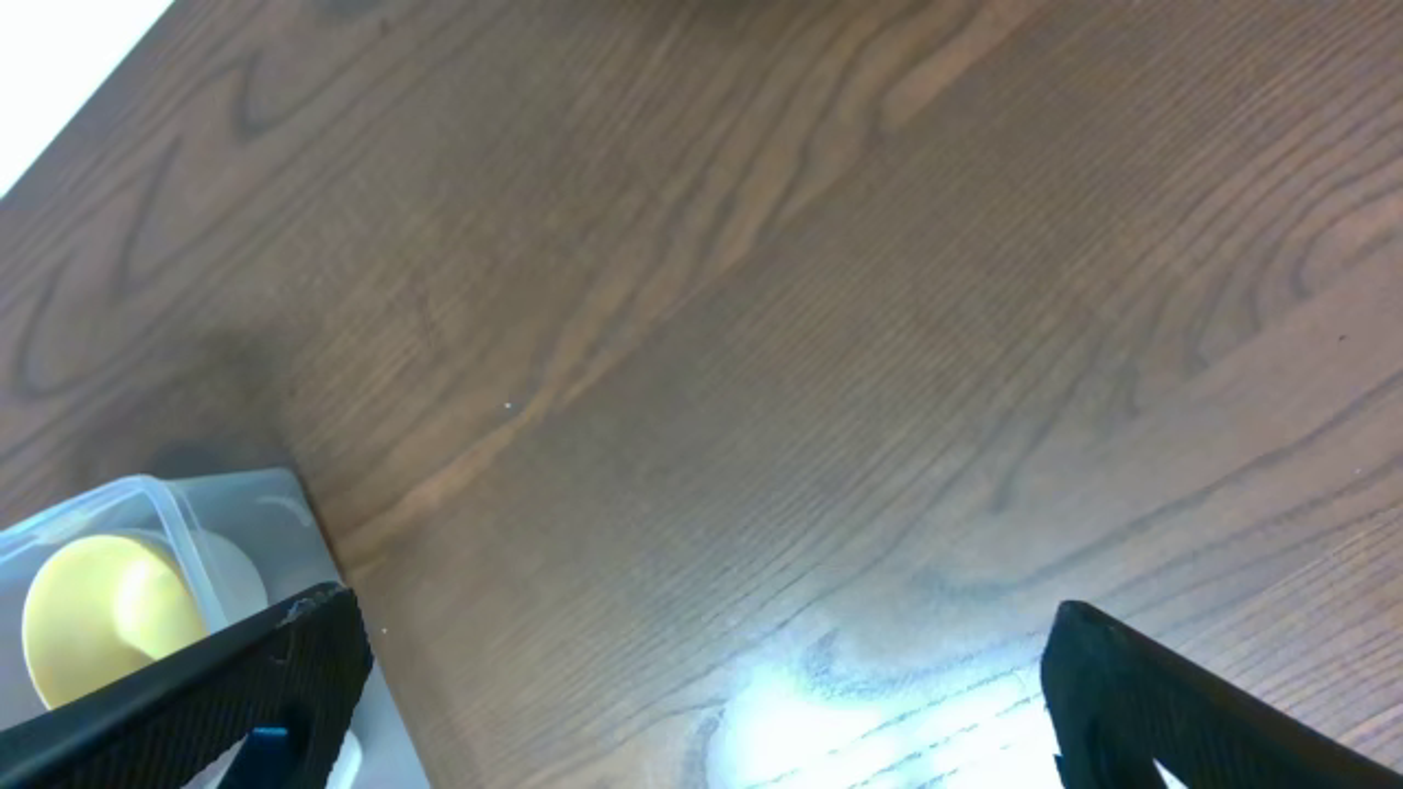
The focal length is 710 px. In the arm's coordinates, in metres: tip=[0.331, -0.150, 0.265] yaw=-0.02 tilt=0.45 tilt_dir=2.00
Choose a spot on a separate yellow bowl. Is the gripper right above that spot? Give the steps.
Separate yellow bowl: at (110, 603)
Spot straight below the gripper: (806, 446)
Offset right in the picture: about -0.377 m
Offset up in the picture: about -0.093 m
Picture right, in the arm's axes = (cos(yaw), sin(yaw)) = (cos(-0.02), sin(-0.02)) = (1.000, -0.020)
Picture up, in the arm's axes = (-sin(yaw), cos(yaw)) = (0.020, 1.000)
Move = offset right * picture right + offset up * picture up = -0.377 * (1.000, -0.020) + (-0.093) * (0.020, 1.000) = (-0.379, -0.085) m
New position = tip + move = (0.331, -0.150) + (-0.379, -0.085) = (-0.048, -0.235) m
Distance to move = sqrt((-0.379)^2 + (-0.085)^2) = 0.388 m
Lined up (within 0.02 m)? 0.388 >= 0.02, so no
